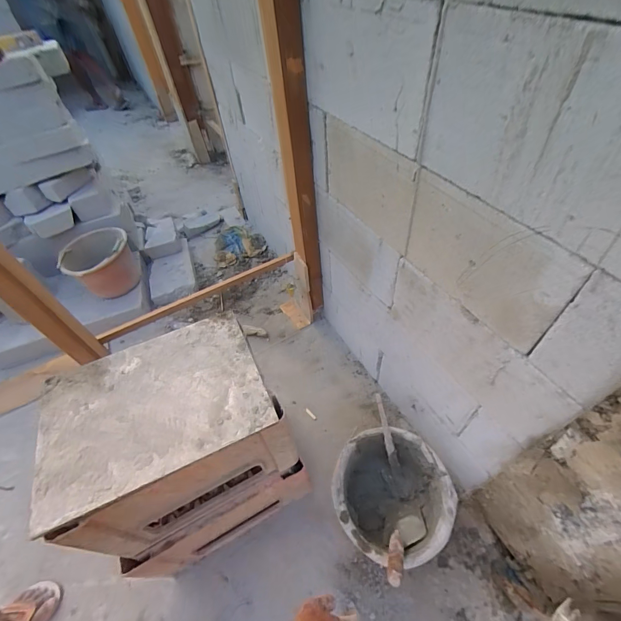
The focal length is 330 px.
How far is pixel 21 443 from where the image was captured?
4.017ft

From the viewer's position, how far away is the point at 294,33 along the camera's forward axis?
23.27 inches

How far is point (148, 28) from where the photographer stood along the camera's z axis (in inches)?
84.06

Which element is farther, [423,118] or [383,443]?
[383,443]

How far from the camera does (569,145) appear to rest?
0.353m

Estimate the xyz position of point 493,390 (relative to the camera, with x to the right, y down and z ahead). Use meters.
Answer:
(0.353, 0.154, 0.640)

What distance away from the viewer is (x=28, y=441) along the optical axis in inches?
48.25

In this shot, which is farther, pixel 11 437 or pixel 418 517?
pixel 11 437

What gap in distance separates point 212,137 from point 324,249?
5.377 feet

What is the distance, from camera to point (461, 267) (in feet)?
1.894

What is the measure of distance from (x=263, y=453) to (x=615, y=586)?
0.643m

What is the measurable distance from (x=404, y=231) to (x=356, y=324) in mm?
528

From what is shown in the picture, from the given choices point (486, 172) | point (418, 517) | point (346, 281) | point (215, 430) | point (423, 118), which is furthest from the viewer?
point (346, 281)

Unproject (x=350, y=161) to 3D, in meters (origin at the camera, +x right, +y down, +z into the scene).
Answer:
(0.090, -0.334, 0.745)

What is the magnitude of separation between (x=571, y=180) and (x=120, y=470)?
74.5cm

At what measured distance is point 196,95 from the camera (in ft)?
6.367

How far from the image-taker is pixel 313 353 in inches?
52.01

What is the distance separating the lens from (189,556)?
833 millimetres

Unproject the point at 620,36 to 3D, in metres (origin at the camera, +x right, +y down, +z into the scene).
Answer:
(0.268, -0.237, 0.287)

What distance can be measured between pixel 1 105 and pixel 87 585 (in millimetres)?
1593

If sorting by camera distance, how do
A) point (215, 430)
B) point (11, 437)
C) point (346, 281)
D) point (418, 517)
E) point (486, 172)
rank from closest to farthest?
point (486, 172)
point (215, 430)
point (418, 517)
point (346, 281)
point (11, 437)

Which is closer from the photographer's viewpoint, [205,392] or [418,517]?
[205,392]

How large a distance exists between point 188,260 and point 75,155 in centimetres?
60.8
